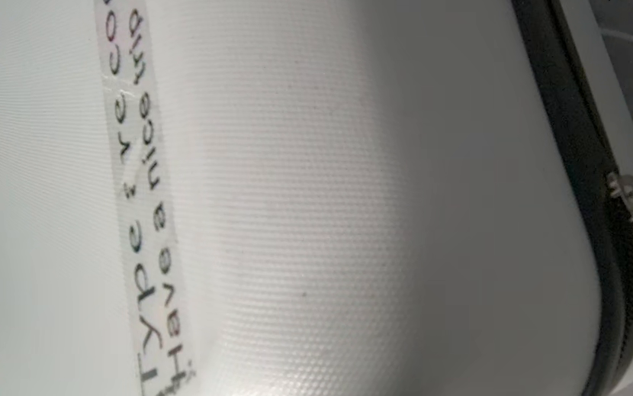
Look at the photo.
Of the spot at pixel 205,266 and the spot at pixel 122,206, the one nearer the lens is the spot at pixel 205,266.
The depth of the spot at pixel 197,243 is 10.0 cm.
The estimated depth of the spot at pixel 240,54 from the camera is 10.2 cm.
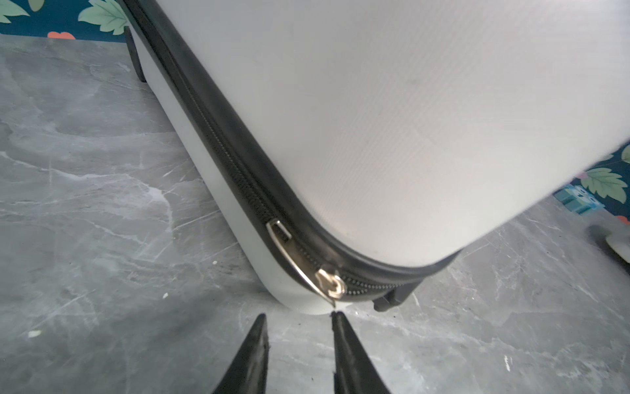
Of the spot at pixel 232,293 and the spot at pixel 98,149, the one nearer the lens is the spot at pixel 232,293.
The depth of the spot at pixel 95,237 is 17.6 cm.
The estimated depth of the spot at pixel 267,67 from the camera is 7.4 cm.
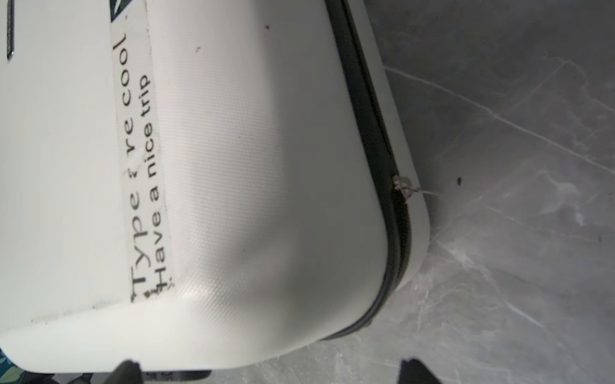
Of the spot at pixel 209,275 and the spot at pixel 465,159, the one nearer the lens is the spot at pixel 209,275.
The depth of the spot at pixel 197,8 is 12.2 cm.
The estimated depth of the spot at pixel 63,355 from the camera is 17.7 cm.
